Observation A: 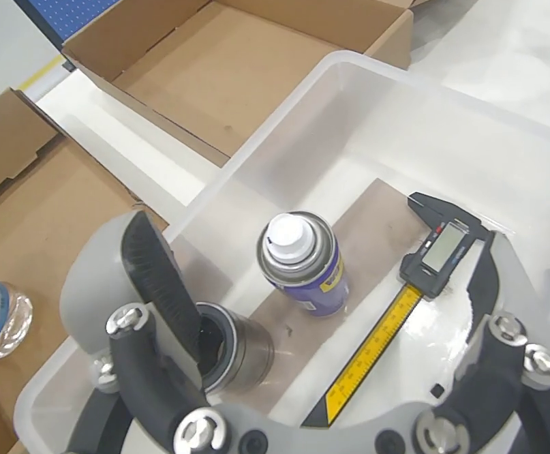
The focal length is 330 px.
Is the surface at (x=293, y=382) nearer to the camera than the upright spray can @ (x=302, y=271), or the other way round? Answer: The upright spray can @ (x=302, y=271)
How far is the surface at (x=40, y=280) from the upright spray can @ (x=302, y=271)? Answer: Approx. 0.286 metres
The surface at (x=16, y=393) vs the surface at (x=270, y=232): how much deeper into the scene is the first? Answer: Approx. 0.121 metres
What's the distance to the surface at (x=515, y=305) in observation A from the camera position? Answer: Approx. 0.084 metres
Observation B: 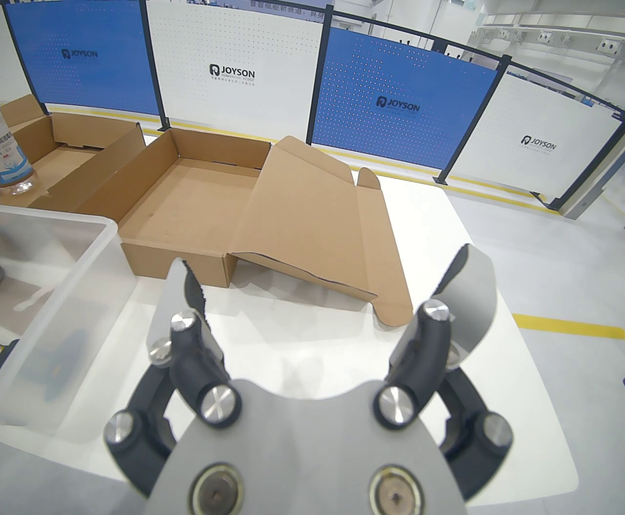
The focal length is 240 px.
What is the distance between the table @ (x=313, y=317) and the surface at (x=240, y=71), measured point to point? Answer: Approx. 2.435 metres
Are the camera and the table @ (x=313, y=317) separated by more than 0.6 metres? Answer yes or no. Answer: No
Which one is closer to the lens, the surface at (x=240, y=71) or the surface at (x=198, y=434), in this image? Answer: The surface at (x=198, y=434)
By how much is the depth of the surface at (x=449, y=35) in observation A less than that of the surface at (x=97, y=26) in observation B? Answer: 1.423 metres
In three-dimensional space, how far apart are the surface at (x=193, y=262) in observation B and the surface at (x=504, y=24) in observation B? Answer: Approx. 3.790 metres
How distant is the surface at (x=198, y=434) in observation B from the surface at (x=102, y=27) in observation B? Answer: Approx. 3.169 metres
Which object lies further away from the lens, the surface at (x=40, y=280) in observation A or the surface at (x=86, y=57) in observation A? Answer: The surface at (x=86, y=57) in observation A
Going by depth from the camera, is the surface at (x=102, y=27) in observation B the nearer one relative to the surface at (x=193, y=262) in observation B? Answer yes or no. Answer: No
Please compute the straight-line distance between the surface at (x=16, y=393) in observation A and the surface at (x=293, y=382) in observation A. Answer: Approx. 0.234 metres
